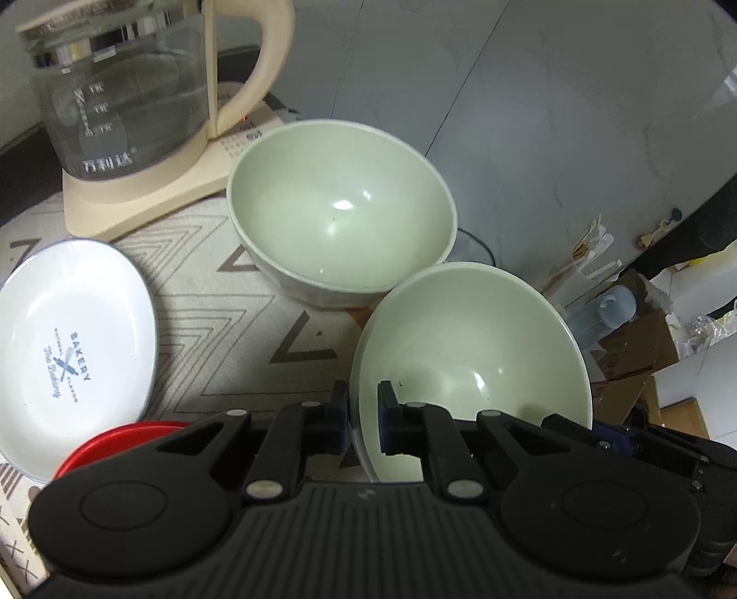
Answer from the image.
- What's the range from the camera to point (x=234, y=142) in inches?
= 10.2
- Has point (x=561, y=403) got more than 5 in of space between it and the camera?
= yes
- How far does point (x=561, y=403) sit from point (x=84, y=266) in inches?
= 13.0
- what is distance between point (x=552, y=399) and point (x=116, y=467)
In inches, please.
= 8.4
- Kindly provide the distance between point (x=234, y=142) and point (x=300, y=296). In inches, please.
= 6.5
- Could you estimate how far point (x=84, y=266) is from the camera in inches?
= 7.2
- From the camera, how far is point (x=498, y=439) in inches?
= 3.1
